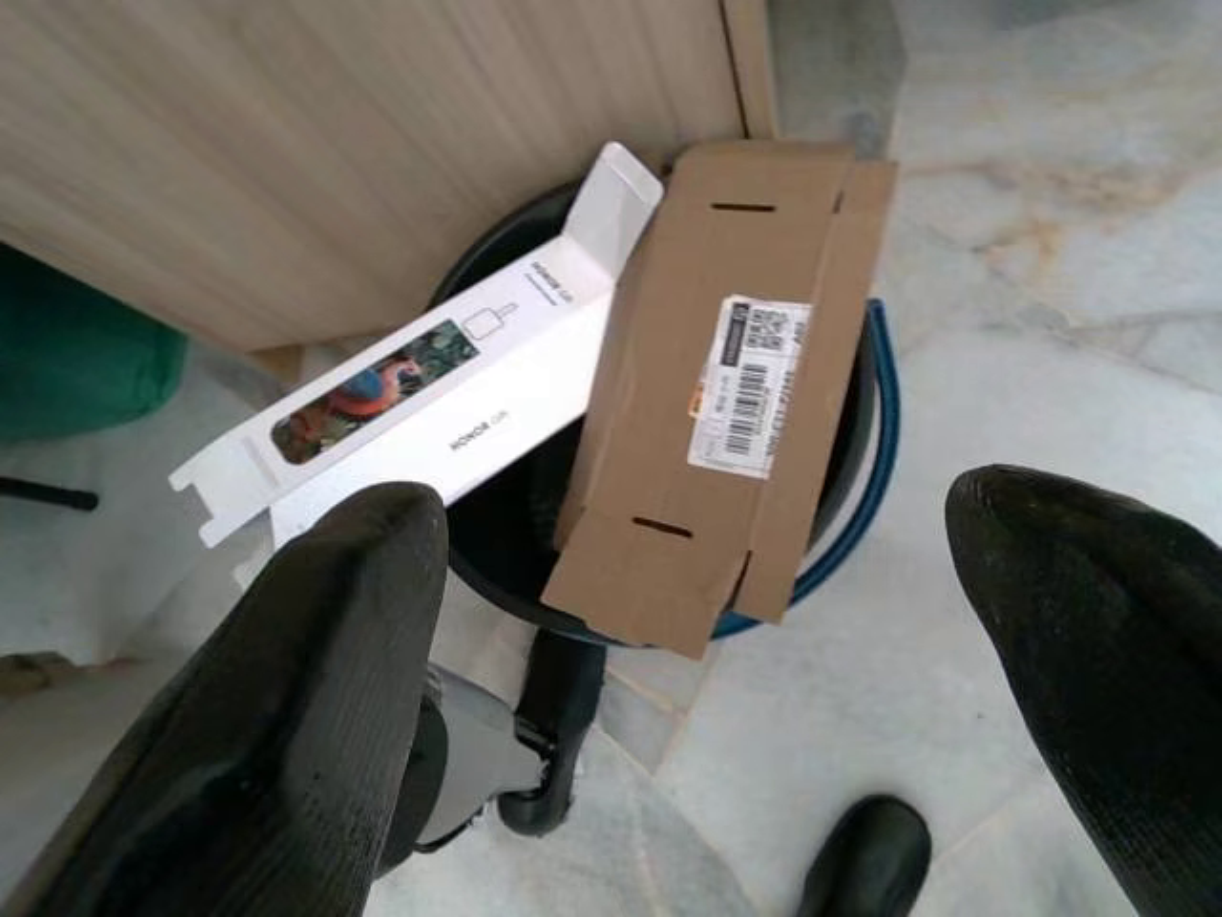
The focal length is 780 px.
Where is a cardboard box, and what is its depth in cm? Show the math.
Position in the image: (697, 476)
Endpoints: (654, 644), (783, 141)
Apparent size = √((783 - 654)² + (644 - 141)²) = 519 px
Real size ≈ 27.0 cm
Depth = focal length · real size / apparent size = 780 · 27.0 / 519 = 40.6 cm
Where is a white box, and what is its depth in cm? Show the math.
Position in the image: (520, 335)
Endpoints: (405, 327), (508, 463)
Apparent size = √((508 - 405)² + (463 - 327)²) = 171 px
Real size ≈ 11.1 cm
Depth = focal length · real size / apparent size = 780 · 11.1 / 171 = 50.6 cm
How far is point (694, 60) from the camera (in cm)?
43.3
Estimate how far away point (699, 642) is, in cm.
37.2
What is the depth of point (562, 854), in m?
0.66
